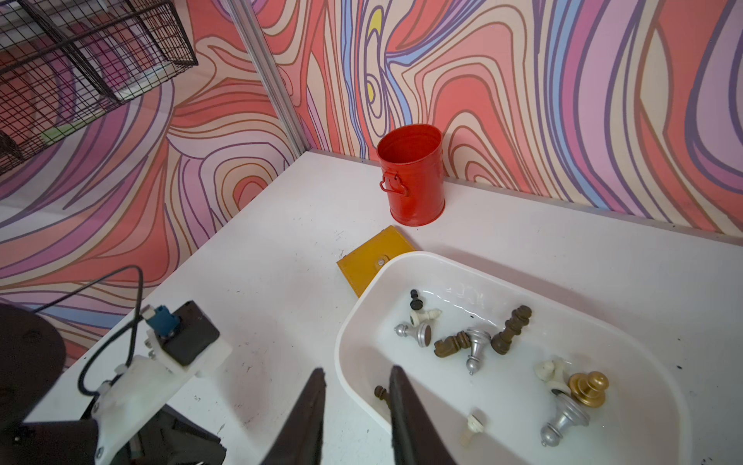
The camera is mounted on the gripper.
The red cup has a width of 0.093 meters.
